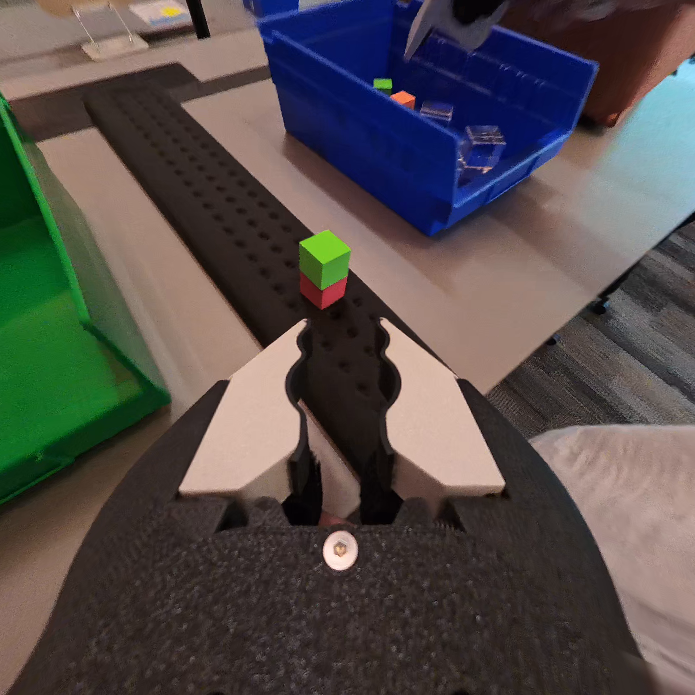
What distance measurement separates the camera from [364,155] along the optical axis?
30.4cm

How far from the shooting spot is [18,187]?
0.279 metres

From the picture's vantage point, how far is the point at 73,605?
0.047 metres

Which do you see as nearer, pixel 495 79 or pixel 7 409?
pixel 7 409

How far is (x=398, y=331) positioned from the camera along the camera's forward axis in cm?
11.9

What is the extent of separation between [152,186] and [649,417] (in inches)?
75.31

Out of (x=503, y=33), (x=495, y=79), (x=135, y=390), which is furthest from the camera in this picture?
(x=495, y=79)

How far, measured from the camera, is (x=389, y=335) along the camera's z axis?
4.65 inches

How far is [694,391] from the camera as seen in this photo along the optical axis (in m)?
1.376

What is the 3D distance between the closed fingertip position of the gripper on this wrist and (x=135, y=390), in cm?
13.2

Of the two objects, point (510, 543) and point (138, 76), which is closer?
point (510, 543)

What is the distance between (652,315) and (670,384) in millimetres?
409

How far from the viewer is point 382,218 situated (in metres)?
0.322

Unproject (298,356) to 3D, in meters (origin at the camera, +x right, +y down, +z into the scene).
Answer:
(-0.017, 0.003, 0.103)

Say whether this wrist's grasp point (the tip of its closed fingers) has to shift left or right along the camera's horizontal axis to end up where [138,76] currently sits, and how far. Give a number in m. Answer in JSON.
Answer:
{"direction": "left", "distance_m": 0.327}

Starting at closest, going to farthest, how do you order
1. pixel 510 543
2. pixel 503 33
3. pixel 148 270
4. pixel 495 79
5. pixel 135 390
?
pixel 510 543, pixel 135 390, pixel 148 270, pixel 503 33, pixel 495 79

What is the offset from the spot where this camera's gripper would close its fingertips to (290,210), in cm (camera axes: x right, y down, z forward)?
(-6.3, -13.8, 17.1)

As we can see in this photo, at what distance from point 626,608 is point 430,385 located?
0.179 m

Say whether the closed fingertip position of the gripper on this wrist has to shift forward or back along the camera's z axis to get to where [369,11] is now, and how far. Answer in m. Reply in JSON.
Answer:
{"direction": "forward", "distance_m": 0.216}

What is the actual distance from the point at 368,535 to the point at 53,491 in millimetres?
246

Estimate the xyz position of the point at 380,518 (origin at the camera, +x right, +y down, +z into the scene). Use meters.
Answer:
(0.020, 0.103, 0.176)

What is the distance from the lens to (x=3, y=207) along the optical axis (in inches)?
11.09

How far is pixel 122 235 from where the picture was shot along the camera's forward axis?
11.73 inches

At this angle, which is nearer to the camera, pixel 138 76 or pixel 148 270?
pixel 148 270

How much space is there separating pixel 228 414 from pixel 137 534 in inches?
1.23

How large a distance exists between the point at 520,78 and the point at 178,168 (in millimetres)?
389

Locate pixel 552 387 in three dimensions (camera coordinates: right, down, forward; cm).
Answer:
(95.5, 18.5, 136.1)
